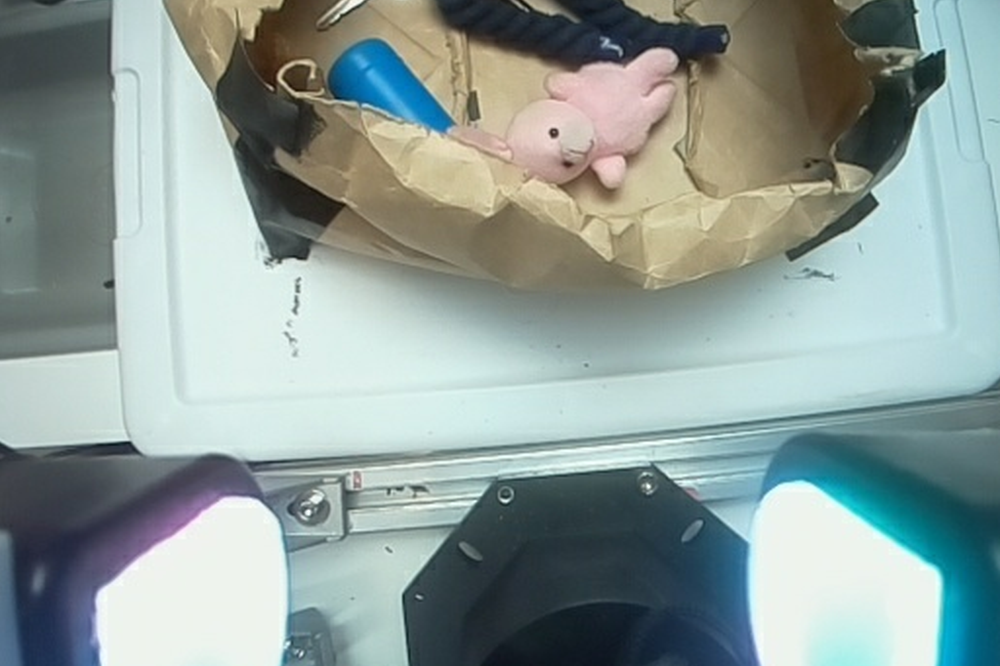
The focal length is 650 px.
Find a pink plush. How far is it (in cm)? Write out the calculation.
Position in the image: (596, 120)
Edges: (559, 74), (583, 170)
Size in pixels = √((583 − 559)² + (170 − 74)²) = 99 px
Physical size ≈ 4.4 cm
Distance from the camera = focal length × physical size / size in pixels = 650 × 4.4 / 99 = 28.9 cm
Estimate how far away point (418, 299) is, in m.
0.30
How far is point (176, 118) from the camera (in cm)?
31.5
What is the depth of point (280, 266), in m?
0.31
